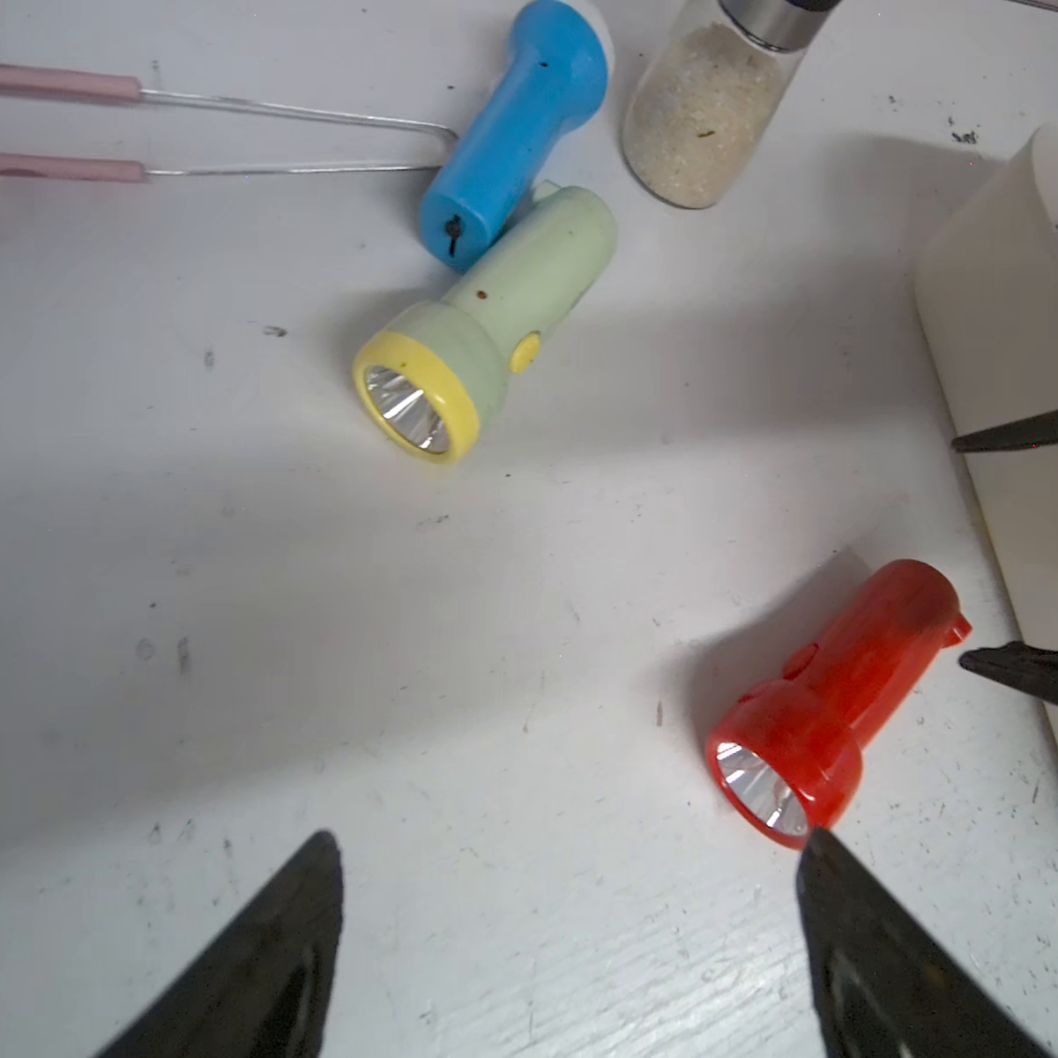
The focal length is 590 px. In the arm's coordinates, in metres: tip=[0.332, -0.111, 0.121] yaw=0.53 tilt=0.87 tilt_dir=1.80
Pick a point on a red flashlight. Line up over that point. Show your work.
Red flashlight: pixel (785, 751)
Spot straight below the gripper: (458, 803)
Offset right in the picture ≈ 0.095 m
Offset up in the picture ≈ 0.014 m
Picture right, in the arm's axes = (cos(yaw), sin(yaw)) = (cos(0.53), sin(0.53)) = (0.863, 0.506)
Picture up, in the arm's axes = (-sin(yaw), cos(yaw)) = (-0.506, 0.863)
Move = offset right × picture right + offset up × picture up = 0.095 × (0.863, 0.506) + 0.014 × (-0.506, 0.863) = (0.075, 0.060) m
New position = tip + move = (0.332, -0.111) + (0.075, 0.060) = (0.407, -0.051) m
Length of the move = √(0.075² + 0.060²) = 0.096 m
Lined up before moving (within 0.02 m)? 0.096 ≥ 0.02, so no
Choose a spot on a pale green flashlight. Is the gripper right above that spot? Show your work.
Pale green flashlight: pixel (432, 372)
Spot straight below the gripper: (458, 803)
Offset right in the picture ≈ -0.022 m
Offset up in the picture ≈ 0.117 m
Picture right, in the arm's axes = (cos(yaw), sin(yaw)) = (cos(0.53), sin(0.53)) = (0.863, 0.506)
Picture up, in the arm's axes = (-sin(yaw), cos(yaw)) = (-0.506, 0.863)
Move = offset right × picture right + offset up × picture up = -0.022 × (0.863, 0.506) + 0.117 × (-0.506, 0.863) = (-0.078, 0.090) m
New position = tip + move = (0.332, -0.111) + (-0.078, 0.090) = (0.254, -0.021) m
Length of the move = √((-0.078)² + 0.090²) = 0.119 m
Lined up (within 0.02 m)? 0.119 ≥ 0.02, so no
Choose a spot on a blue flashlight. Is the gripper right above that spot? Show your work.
Blue flashlight: pixel (549, 93)
Spot straight below the gripper: (458, 803)
Offset right in the picture ≈ 0.016 m
Offset up in the picture ≈ 0.248 m
Picture right, in the arm's axes = (cos(yaw), sin(yaw)) = (cos(0.53), sin(0.53)) = (0.863, 0.506)
Picture up, in the arm's axes = (-sin(yaw), cos(yaw)) = (-0.506, 0.863)
Move = offset right × picture right + offset up × picture up = 0.016 × (0.863, 0.506) + 0.248 × (-0.506, 0.863) = (-0.112, 0.222) m
New position = tip + move = (0.332, -0.111) + (-0.112, 0.222) = (0.220, 0.111) m
Length of the move = √((-0.112)² + 0.222²) = 0.249 m
Lined up (within 0.02 m)? 0.249 ≥ 0.02, so no
